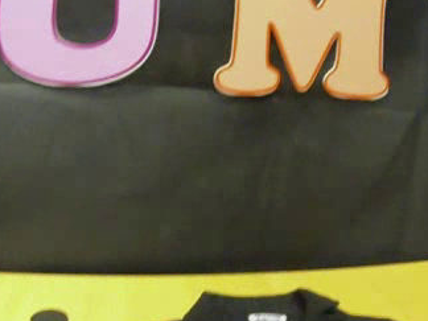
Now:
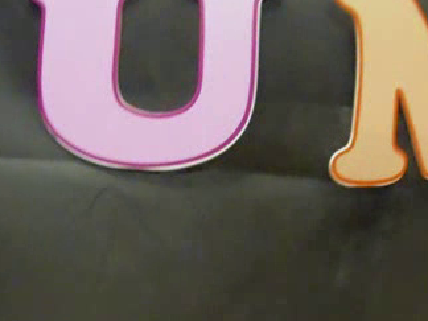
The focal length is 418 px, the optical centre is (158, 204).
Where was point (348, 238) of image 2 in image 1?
[238, 138]
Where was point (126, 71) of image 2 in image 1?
[62, 17]
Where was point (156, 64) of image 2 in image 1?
[85, 10]
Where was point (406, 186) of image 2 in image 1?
[283, 98]
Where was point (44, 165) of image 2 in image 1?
[1, 87]
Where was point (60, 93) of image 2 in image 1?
[12, 34]
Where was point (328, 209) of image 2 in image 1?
[220, 114]
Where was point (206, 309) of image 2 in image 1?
[126, 193]
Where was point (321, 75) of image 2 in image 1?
[209, 16]
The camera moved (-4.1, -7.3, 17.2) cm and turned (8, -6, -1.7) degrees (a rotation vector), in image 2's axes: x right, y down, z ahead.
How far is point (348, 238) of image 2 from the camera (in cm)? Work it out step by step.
Same point in image 1: (238, 138)
Lens distortion: too large to triangulate
Depth by eye ≈ 48.1 cm
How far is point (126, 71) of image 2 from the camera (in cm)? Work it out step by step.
Same point in image 1: (62, 17)
Lens distortion: too large to triangulate
Depth by eye ≈ 48.1 cm
